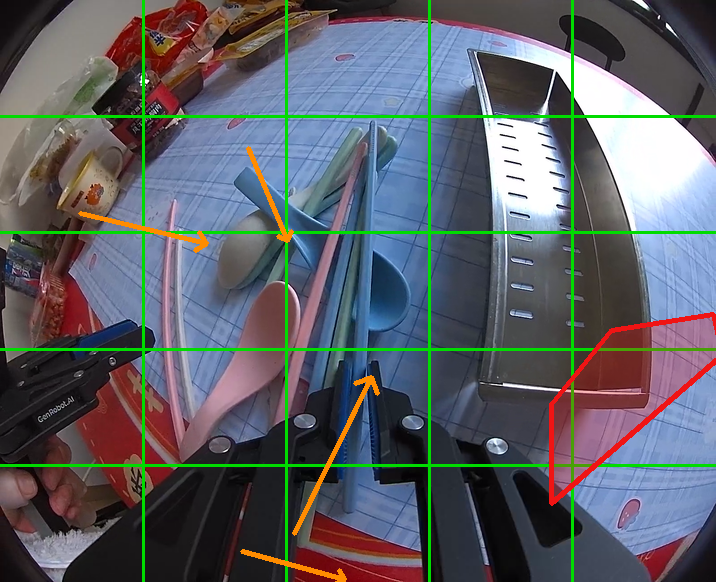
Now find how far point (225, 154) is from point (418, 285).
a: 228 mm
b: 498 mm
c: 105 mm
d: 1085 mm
a: 228 mm
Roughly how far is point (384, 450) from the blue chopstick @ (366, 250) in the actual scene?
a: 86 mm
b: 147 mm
a: 86 mm
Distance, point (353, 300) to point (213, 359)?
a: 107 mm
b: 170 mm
a: 107 mm
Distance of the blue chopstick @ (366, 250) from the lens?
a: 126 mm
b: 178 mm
a: 126 mm
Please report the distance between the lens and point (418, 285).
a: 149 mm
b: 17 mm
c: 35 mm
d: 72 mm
a: 149 mm
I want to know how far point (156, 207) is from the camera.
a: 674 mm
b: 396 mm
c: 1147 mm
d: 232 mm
d: 232 mm
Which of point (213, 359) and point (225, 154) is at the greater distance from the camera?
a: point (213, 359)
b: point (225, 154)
b: point (225, 154)
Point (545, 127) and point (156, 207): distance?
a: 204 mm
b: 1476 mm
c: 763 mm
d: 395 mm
d: 395 mm
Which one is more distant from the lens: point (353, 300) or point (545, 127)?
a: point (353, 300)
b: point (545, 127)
b: point (545, 127)
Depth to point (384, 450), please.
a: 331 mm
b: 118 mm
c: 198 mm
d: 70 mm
d: 70 mm
